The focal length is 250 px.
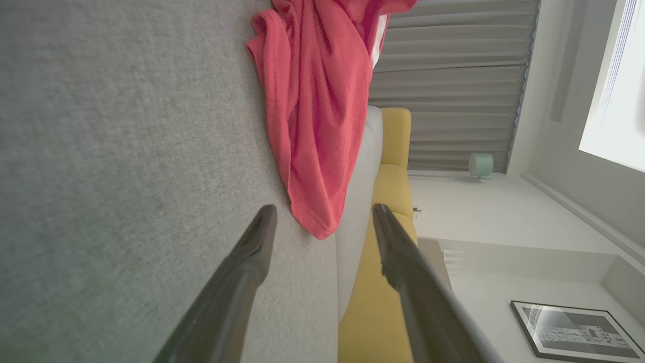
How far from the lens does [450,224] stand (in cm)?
217.6

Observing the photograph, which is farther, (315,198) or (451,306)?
(315,198)

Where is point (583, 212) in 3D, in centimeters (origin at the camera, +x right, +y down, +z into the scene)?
(244.8, 18.4, 220.8)

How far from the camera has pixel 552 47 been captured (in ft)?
8.77

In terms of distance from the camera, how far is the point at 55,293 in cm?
7.1

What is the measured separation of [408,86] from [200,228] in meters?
3.72

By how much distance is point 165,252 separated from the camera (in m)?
0.10

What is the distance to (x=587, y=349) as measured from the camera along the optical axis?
130.2 centimetres

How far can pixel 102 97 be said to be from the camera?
7.8 centimetres

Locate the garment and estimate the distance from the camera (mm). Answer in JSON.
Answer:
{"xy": [315, 116], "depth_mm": 177}

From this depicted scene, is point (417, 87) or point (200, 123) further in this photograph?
point (417, 87)

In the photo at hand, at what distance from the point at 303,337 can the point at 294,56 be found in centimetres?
26.7

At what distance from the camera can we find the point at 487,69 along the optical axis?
3.01 meters

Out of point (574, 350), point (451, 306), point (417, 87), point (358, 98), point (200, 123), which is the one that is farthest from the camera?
point (417, 87)

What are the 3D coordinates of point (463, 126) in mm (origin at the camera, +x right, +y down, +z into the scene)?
(1921, -908, 3325)

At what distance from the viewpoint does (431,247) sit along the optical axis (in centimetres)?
188.2

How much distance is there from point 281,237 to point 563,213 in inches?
124.12

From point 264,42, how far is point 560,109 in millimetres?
3838
